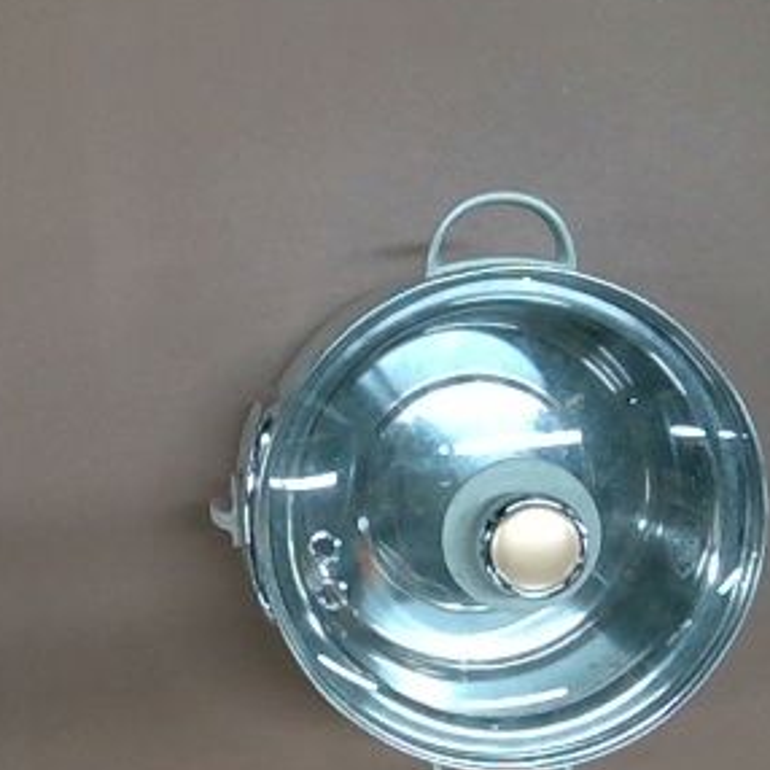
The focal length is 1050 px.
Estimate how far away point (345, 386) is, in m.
0.521
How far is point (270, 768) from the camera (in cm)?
64.0
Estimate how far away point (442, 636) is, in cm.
57.9
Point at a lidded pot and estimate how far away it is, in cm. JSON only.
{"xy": [512, 545], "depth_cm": 43.9}
